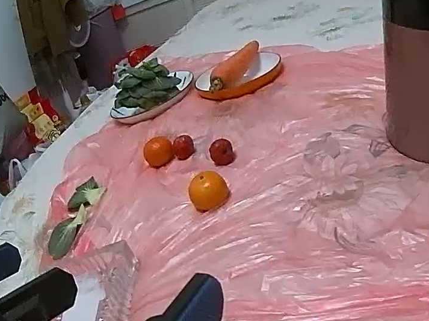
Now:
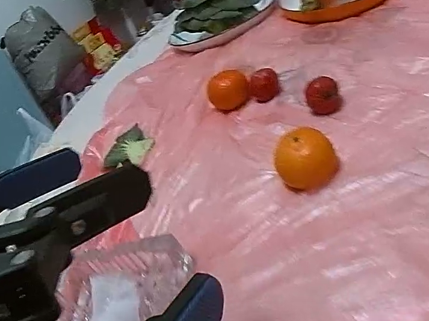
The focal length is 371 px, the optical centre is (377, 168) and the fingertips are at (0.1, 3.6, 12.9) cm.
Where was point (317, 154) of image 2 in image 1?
[215, 186]
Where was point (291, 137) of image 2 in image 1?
[198, 177]
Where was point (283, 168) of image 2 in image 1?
[193, 197]
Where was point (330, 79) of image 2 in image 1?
[226, 140]
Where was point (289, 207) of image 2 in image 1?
[198, 220]
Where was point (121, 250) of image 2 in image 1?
[88, 254]
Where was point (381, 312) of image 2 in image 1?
[246, 266]
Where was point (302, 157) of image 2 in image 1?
[205, 188]
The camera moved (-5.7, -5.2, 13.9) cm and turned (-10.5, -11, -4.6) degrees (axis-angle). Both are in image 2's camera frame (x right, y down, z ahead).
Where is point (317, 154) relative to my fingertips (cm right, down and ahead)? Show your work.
In image 1: (215, 186)
Lens distortion: significant, but it mostly cancels in the depth
Corrected for the turn = (215, 186) rotated by (10.5, 11, 4.6) degrees = (295, 109)
Parallax in y = 109 - 154 = -45 px
Pixels from centre = 109 - 168 = -59 px
Depth = (focal length * move down - pixels from centre * move ahead) / parallax = (371 * (-5.2) - (-59) * 13.9) / (-45) = (-1929.2 - (-820.1)) / (-45) = -1109.1 / (-45) = 24.6 cm
Right of the camera = (x - centre x) * depth / focal length = (317 - 377) * 24.6 / 371 = -4.0 cm
Down from the camera = (y - centre y) * depth / focal length = (154 - 168) * 24.6 / 371 = -0.9 cm
Offset = (right, down, depth) - fingertips = (-4.0, -0.9, 24.6) - (0.1, 3.6, 12.9) = (-4.1, -4.5, 11.7) cm
Between the fingers? no
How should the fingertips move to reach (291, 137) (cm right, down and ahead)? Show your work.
In image 1: (198, 177)
Lens distortion: significant, but it mostly cancels in the depth
Corrected for the turn = (198, 177) rotated by (10.5, 11, 4.6) degrees = (280, 99)
Parallax in y = 99 - 137 = -38 px
Pixels from centre = 99 - 168 = -69 px
Depth = (focal length * move down - pixels from centre * move ahead) / parallax = (371 * (-5.2) - (-69) * 13.9) / (-38) = (-1929.2 - (-959.1)) / (-38) = -970.1 / (-38) = 25.5 cm
Right of the camera ≈ -6.1 cm
Down from the camera ≈ -2.1 cm
Offset = (right, down, depth) - fingertips = (-6.1, -2.1, 25.5) - (0.1, 3.6, 12.9) = (-6.2, -5.7, 12.6) cm
Between the fingers? no
